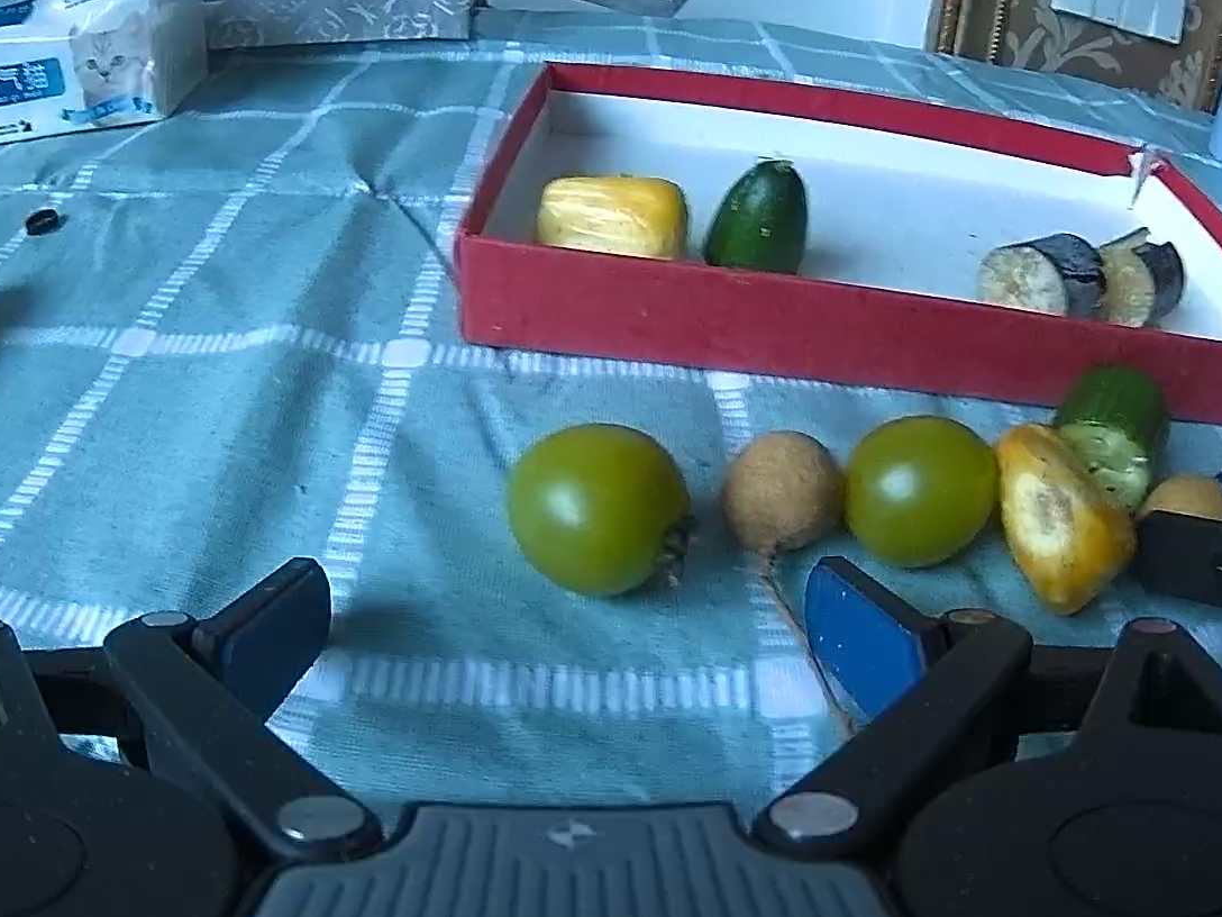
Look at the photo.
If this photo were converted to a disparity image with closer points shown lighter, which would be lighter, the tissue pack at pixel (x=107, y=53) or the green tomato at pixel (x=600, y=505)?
the green tomato
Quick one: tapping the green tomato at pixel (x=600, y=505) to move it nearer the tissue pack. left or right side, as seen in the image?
right
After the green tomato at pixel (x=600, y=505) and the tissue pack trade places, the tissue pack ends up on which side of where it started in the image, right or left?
right
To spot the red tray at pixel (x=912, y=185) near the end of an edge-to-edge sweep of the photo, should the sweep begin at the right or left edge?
left
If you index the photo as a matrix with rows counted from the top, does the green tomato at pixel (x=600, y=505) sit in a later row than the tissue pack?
yes
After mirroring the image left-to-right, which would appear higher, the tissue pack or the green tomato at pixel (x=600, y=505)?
the tissue pack
